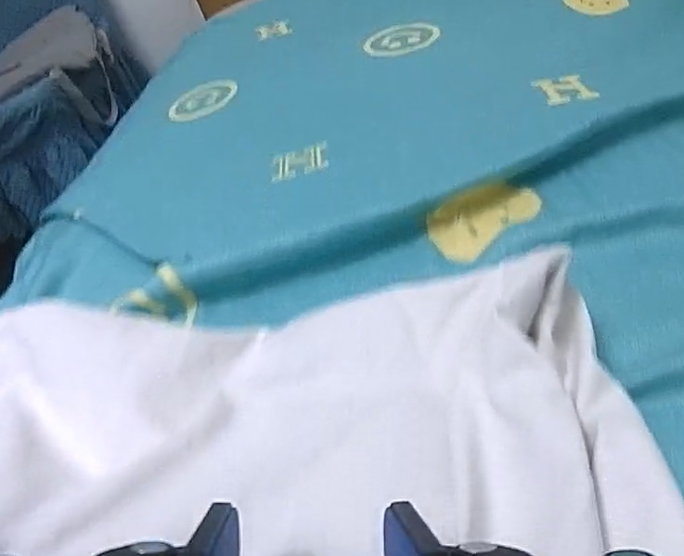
the point at (374, 310)-the point at (18, 193) closer to camera	The point at (374, 310)
how much farther the point at (105, 32) is than the point at (206, 213)	74.7 centimetres
measured depth of the point at (579, 116)	43.9 centimetres
depth to the point at (371, 261)	36.9 centimetres
camera depth of the point at (171, 464)	25.7 centimetres
the point at (105, 32) → the point at (171, 464) length	117.1 centimetres
